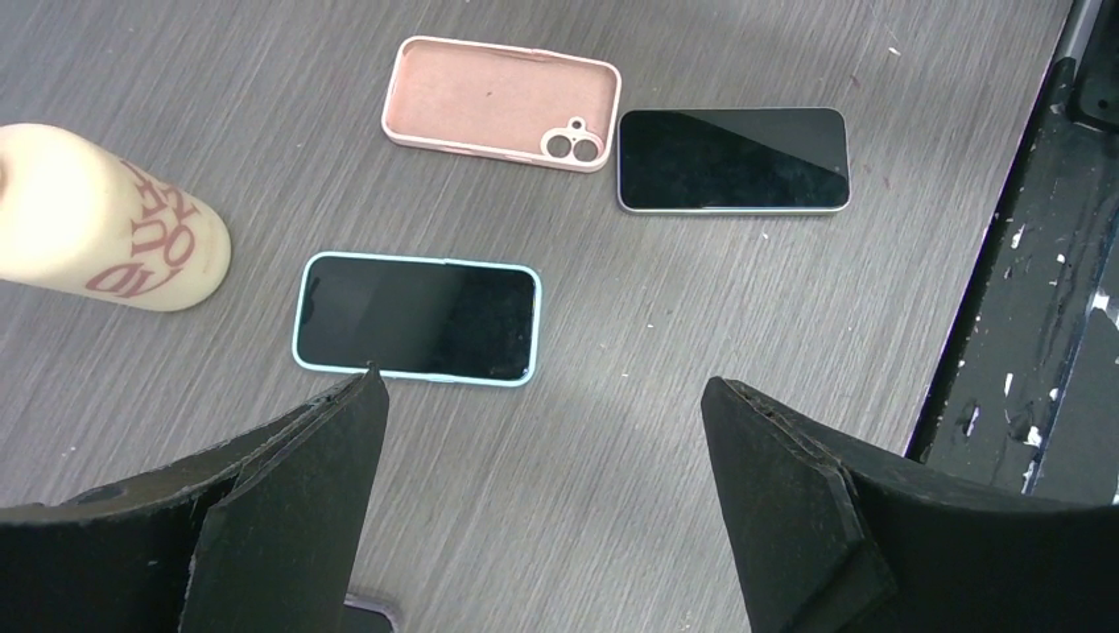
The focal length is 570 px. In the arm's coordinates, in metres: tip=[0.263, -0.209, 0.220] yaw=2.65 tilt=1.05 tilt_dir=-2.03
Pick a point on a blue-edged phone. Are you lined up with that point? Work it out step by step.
Blue-edged phone: at (429, 317)
Going straight down, the gripper lands at: (570, 406)
Error right in the image ≈ -0.087 m
Error up in the image ≈ 0.054 m
Image right, in the arm's axes = (cos(yaw), sin(yaw)) = (cos(2.65), sin(2.65)) = (-0.882, 0.472)
Image up, in the arm's axes = (-sin(yaw), cos(yaw)) = (-0.472, -0.882)
Move = error right · image right + error up · image up = -0.087 · (-0.882, 0.472) + 0.054 · (-0.472, -0.882) = (0.051, -0.089) m
Target = tip + move = (0.263, -0.209) + (0.051, -0.089) = (0.314, -0.298) m
Distance to move = √(0.051² + (-0.089)²) = 0.103 m
Lined up (within 0.02 m)? 0.103 ≥ 0.02, so no
